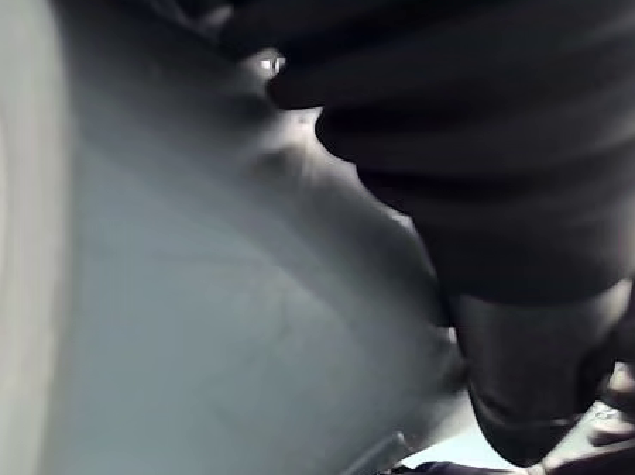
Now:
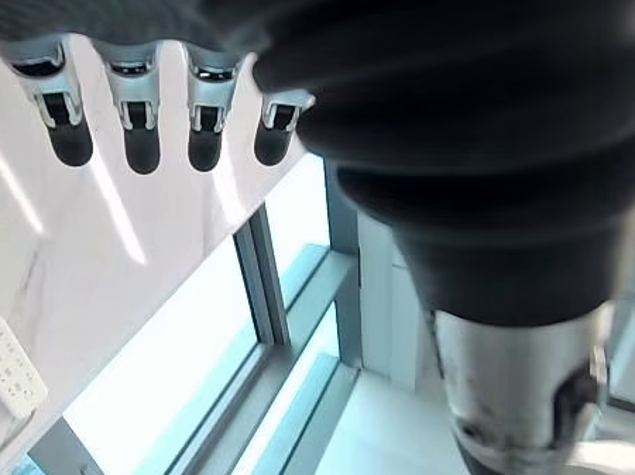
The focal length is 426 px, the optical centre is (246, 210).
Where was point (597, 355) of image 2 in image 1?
moved
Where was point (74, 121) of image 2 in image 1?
moved
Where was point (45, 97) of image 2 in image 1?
moved
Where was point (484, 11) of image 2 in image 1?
on the gripper
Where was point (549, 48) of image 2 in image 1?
on the gripper
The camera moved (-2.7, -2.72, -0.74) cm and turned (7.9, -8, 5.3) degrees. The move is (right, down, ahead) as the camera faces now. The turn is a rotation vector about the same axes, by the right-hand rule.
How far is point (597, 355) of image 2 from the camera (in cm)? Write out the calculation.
Same point in image 1: it moved, so can't triangulate
Depth by eye ≈ 9.8 cm
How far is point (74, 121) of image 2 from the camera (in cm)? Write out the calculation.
Same point in image 1: it moved, so can't triangulate
Depth by eye ≈ 17.9 cm
